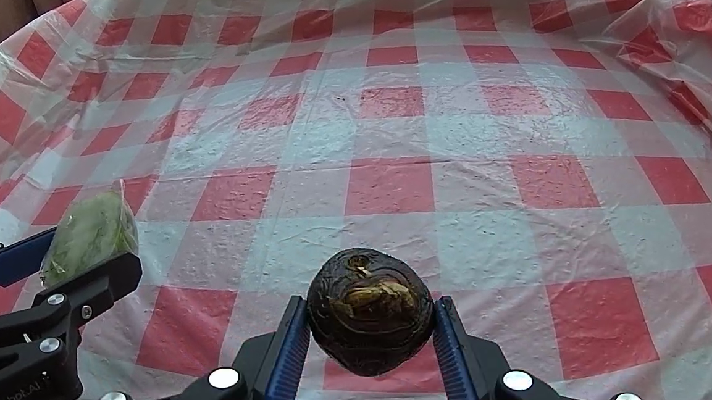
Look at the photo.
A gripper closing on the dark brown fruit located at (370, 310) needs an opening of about 3.9 cm.
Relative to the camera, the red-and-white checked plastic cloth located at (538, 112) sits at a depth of 30.1 cm.
